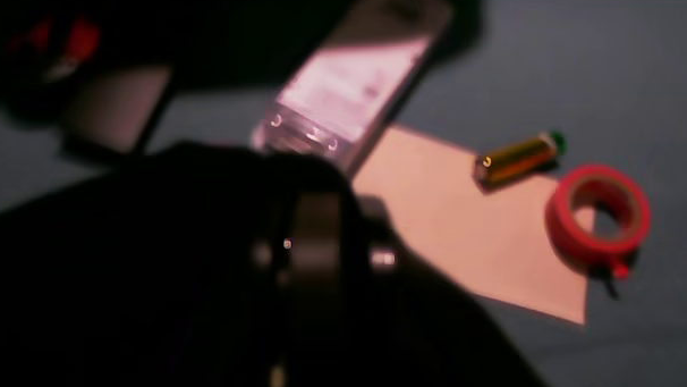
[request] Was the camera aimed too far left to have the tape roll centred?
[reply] yes
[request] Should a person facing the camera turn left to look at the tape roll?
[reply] yes
